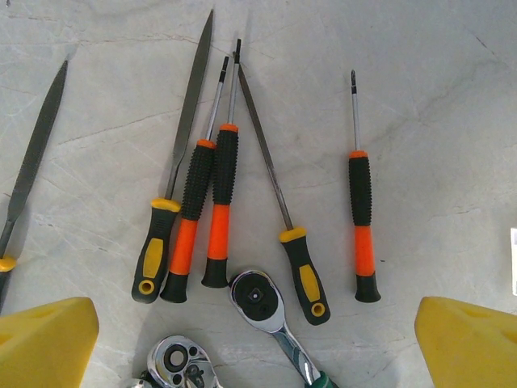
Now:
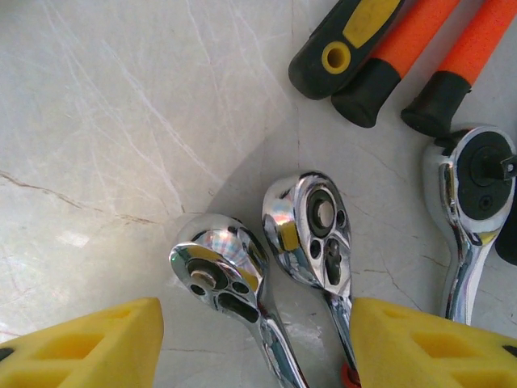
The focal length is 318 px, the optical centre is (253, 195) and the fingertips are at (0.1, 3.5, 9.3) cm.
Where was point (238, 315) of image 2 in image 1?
out of view
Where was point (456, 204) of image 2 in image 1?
[247, 319]
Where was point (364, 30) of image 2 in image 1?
[153, 269]
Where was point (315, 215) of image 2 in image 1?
[170, 362]
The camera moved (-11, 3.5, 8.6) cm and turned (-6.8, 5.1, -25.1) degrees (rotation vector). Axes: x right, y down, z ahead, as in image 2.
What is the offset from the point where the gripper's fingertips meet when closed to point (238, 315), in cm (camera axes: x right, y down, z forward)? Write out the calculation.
In image 1: out of view, so can't triangulate
Estimated depth ≈ 10.0 cm
Right of the camera = (x - centre x) × depth / focal length = (238 - 253) × 10.0 / 318 = -0.5 cm
Down from the camera = (y - centre y) × depth / focal length = (315 - 195) × 10.0 / 318 = 3.8 cm
Offset = (right, down, depth) - fingertips = (-0.5, 3.8, 10.0) - (0.1, 3.5, 9.3) = (-0.6, 0.3, 0.7) cm
Would the fingertips close on that exact spot? maybe
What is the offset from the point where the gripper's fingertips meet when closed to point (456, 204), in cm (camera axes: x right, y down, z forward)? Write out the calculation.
In image 1: (247, 319)
Lens distortion: small
Corrected for the turn = (247, 319) rotated by (6.8, -5.1, 25.1) degrees = (177, 260)
Shift in x = 177 - 456 = -279 px
Pixels from centre = 177 - 253 = -76 px
Depth = (focal length × move right - pixels from centre × move ahead) / shift = (318 × (-11) - (-76) × 8.6) / (-279) = (-3498 - (-653.6)) / (-279) = -2844.4 / (-279) = 10.2 cm
Right of the camera = (x - centre x) × depth / focal length = (456 - 253) × 10.2 / 318 = 6.5 cm
Down from the camera = (y - centre y) × depth / focal length = (204 - 195) × 10.2 / 318 = 0.3 cm
Offset = (right, down, depth) - fingertips = (6.5, 0.3, 10.2) - (0.1, 3.5, 9.3) = (6.4, -3.2, 0.9) cm
Would the fingertips close on that exact spot? no
